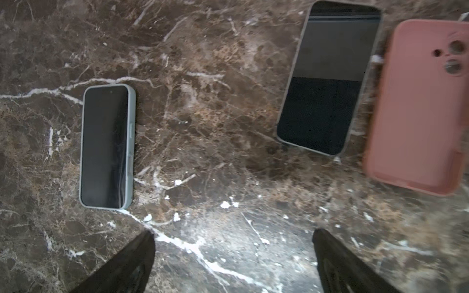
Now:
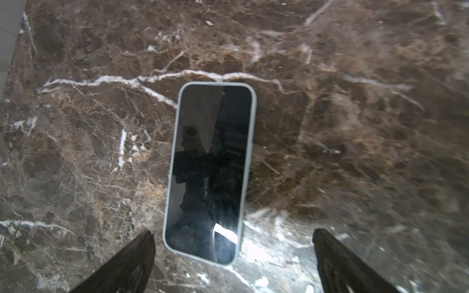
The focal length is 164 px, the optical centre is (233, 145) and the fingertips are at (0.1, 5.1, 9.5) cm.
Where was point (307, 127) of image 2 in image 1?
[168, 108]
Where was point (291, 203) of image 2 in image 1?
[162, 160]
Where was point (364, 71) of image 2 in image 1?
[198, 68]
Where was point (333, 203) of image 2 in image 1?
[185, 155]
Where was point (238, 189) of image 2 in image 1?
[124, 155]
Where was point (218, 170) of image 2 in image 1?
[116, 146]
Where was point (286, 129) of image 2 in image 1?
[156, 111]
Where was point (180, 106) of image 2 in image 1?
[84, 104]
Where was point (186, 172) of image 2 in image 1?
[91, 150]
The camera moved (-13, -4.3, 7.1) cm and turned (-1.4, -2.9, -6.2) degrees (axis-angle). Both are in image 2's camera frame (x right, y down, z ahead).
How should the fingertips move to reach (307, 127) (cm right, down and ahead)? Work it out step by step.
Same point in image 1: (168, 108)
Lens distortion: small
Corrected for the turn = (168, 108) rotated by (1.4, 2.9, 6.2) degrees = (182, 98)
Disparity in x = 182 − 307 = -125 px
Pixels from centre = 182 − 233 = -51 px
Depth = (focal length × move right − pixels from centre × move ahead) ÷ disparity = (164 × (-13) − (-51) × 7.1) ÷ (-125) = (-2132 − (-362.1)) ÷ (-125) = -1769.9 ÷ (-125) = 14.2 cm
Right of the camera ≈ 6.4 cm
Down from the camera ≈ -1.4 cm
Offset = (right, down, depth) − fingertips = (6.4, -1.4, 14.2) − (0.1, 5.1, 9.5) = (6.3, -6.5, 4.7) cm
Would closing now pinch that exact spot? no
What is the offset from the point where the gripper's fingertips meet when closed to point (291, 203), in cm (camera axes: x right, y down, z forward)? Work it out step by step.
Same point in image 1: (162, 160)
Lens distortion: small
Corrected for the turn = (162, 160) rotated by (1.4, 2.9, 6.2) degrees = (171, 149)
Disparity in x = 171 − 291 = -120 px
Pixels from centre = 171 − 233 = -62 px
Depth = (focal length × move right − pixels from centre × move ahead) ÷ disparity = (164 × (-13) − (-62) × 7.1) ÷ (-120) = (-2132 − (-440.2)) ÷ (-120) = -1691.8 ÷ (-120) = 14.1 cm
Right of the camera ≈ 5.0 cm
Down from the camera ≈ 4.6 cm
Offset = (right, down, depth) − fingertips = (5.0, 4.6, 14.1) − (0.1, 5.1, 9.5) = (4.9, -0.5, 4.6) cm
Would closing now pinch that exact spot? no
